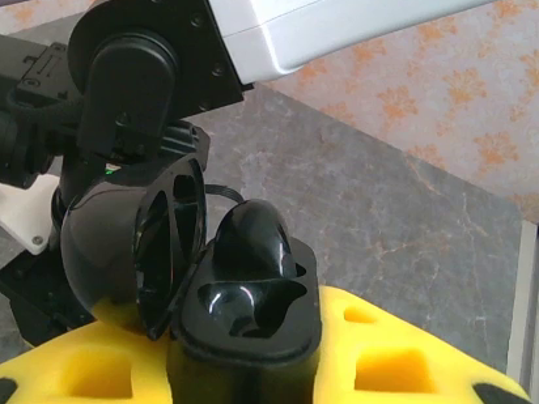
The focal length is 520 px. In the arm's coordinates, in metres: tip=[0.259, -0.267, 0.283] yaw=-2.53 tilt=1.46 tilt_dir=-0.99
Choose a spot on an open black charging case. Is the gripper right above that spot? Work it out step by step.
Open black charging case: at (242, 314)
Where the gripper would land: (240, 323)
Offset right in the image ≈ -0.004 m
Offset up in the image ≈ -0.011 m
Image right, in the arm's axes = (cos(yaw), sin(yaw)) = (cos(-2.53), sin(-2.53)) = (-0.819, -0.574)
Image up, in the arm's axes = (-sin(yaw), cos(yaw)) = (0.574, -0.819)
Move = offset right × image right + offset up × image up = -0.004 × (-0.819, -0.574) + (-0.011) × (0.574, -0.819) = (-0.003, 0.011) m
Goal = tip + move = (0.259, -0.267) + (-0.003, 0.011) = (0.256, -0.256) m
Length of the move = √((-0.003)² + 0.011²) = 0.011 m
Lined up (within 0.02 m)? 0.011 < 0.02, so yes
